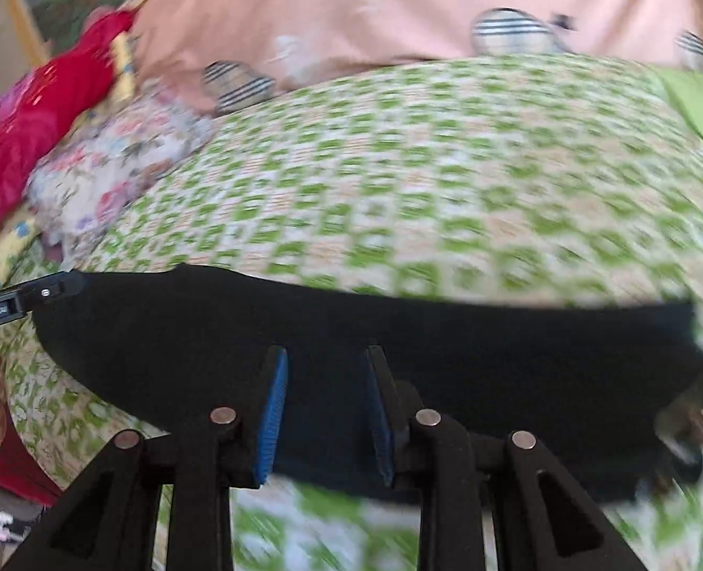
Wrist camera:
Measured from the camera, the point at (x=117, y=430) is 20 cm away.
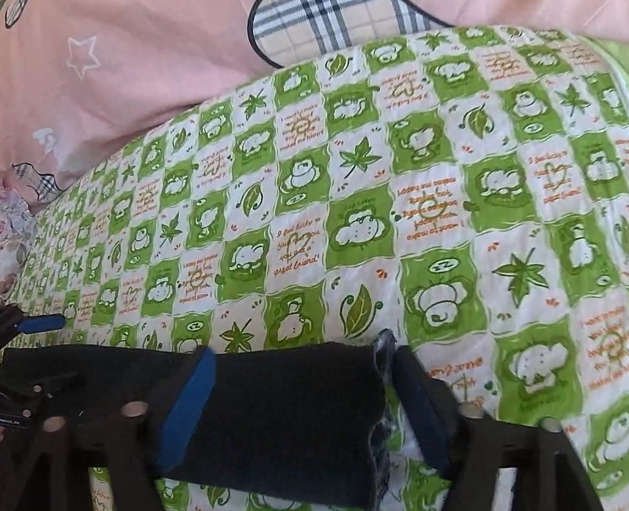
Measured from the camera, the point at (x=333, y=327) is 15 cm away.
